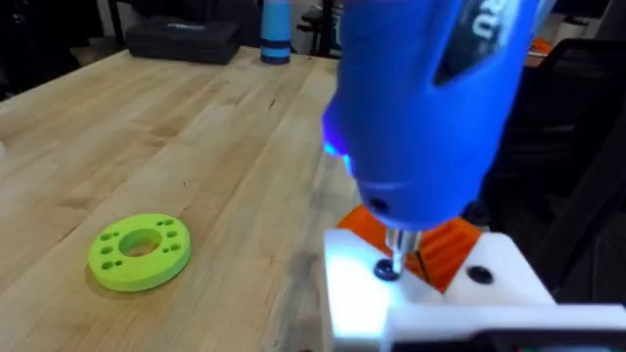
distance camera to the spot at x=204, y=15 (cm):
155.0
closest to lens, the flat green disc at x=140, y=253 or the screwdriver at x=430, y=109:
screwdriver
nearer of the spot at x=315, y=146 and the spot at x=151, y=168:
spot at x=151, y=168
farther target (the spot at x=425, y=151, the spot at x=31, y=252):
spot at x=31, y=252
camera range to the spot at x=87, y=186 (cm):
43.0
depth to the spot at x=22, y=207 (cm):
39.1
